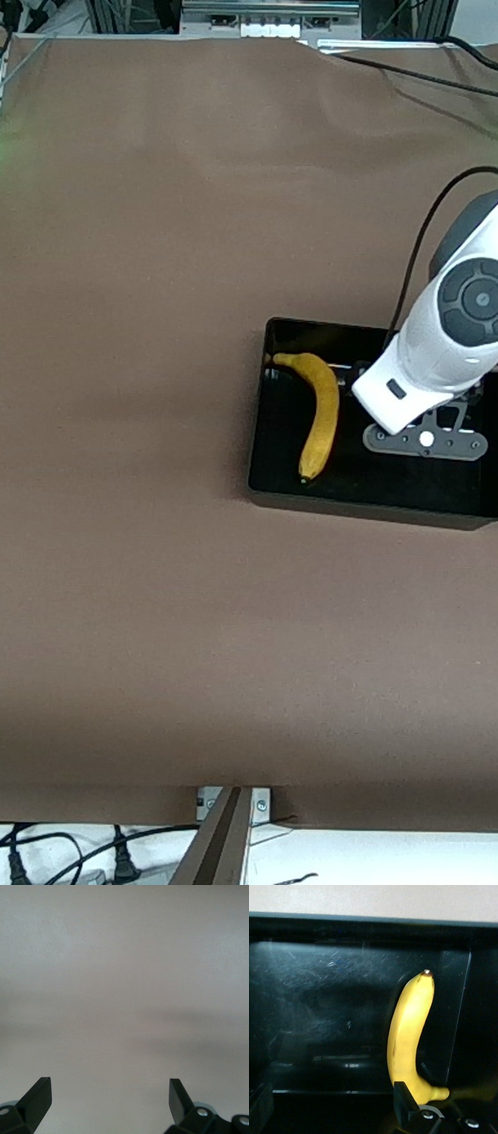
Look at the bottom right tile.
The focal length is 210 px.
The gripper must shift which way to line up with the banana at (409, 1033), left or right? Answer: Right
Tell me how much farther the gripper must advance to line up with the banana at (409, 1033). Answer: 8.7 cm
